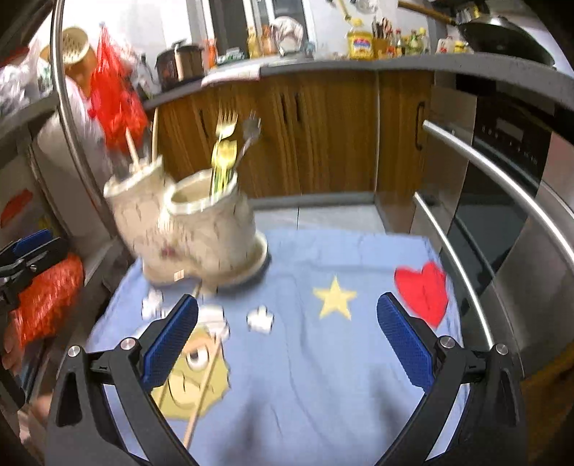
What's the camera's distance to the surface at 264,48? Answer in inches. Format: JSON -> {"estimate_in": 44.4}
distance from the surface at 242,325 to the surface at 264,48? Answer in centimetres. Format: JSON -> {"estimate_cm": 163.6}
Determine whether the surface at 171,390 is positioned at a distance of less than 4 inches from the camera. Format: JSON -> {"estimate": false}
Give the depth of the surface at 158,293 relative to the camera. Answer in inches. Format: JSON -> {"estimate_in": 10.2}
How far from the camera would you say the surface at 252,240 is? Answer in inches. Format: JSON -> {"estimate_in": 9.8}
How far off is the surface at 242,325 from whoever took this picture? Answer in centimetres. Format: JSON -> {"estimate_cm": 22.1}
